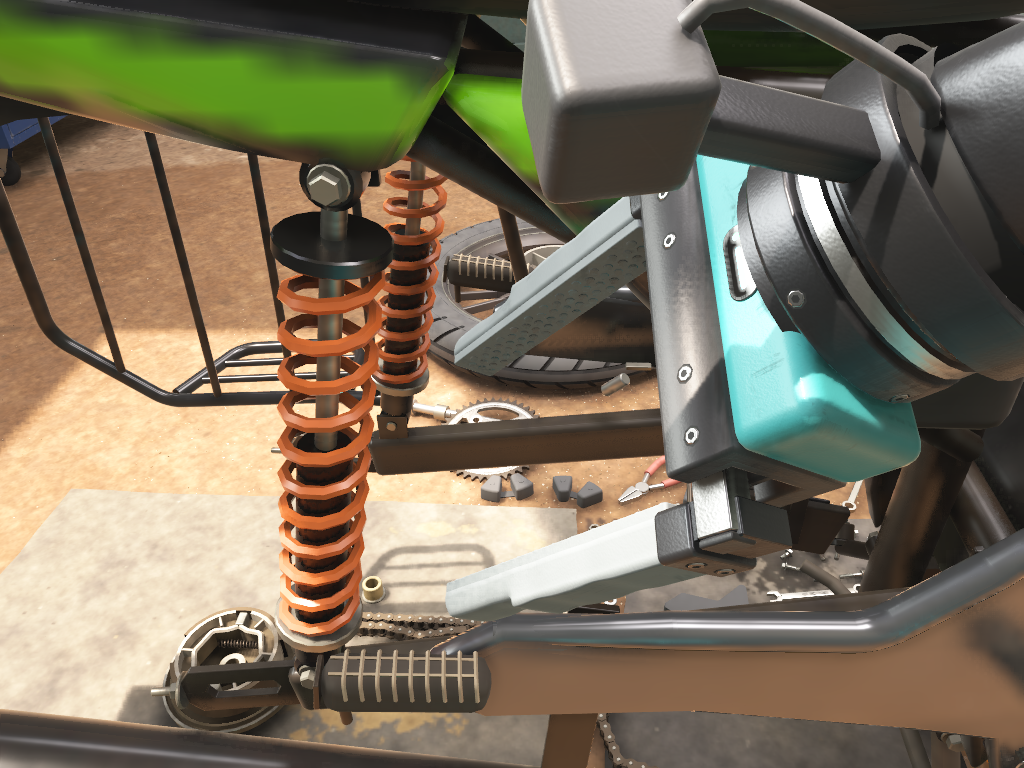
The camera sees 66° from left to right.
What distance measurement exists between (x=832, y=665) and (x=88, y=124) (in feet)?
9.690

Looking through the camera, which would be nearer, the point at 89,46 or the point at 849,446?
the point at 849,446

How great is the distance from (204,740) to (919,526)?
1.807 feet

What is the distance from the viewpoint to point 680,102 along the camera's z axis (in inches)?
4.26

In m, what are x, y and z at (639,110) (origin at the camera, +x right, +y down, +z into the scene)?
(0.017, -0.037, 0.108)

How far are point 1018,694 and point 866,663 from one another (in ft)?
0.375

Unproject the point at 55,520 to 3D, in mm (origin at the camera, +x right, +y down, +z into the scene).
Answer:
(-659, 197, 1147)

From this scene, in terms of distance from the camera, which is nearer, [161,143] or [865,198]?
[865,198]

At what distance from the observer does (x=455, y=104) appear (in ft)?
1.073

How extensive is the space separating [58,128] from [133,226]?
3.261 ft

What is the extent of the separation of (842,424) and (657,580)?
0.067 metres

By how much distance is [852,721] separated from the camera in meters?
0.496

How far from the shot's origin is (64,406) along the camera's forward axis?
1.384 metres

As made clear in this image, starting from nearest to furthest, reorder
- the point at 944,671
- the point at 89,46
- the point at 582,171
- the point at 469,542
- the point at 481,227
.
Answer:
1. the point at 582,171
2. the point at 89,46
3. the point at 944,671
4. the point at 469,542
5. the point at 481,227

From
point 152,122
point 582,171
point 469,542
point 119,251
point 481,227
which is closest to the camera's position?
point 582,171

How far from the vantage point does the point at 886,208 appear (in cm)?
13.2

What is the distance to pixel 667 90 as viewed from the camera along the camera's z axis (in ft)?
0.351

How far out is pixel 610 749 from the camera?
82.9 centimetres

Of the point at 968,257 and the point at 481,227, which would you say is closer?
the point at 968,257

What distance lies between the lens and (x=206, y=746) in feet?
1.730

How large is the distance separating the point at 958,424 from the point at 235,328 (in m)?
1.380

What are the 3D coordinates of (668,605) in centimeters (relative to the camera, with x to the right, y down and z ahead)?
(19.2, 27.2, 97.8)

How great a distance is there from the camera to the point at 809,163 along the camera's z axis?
131 millimetres
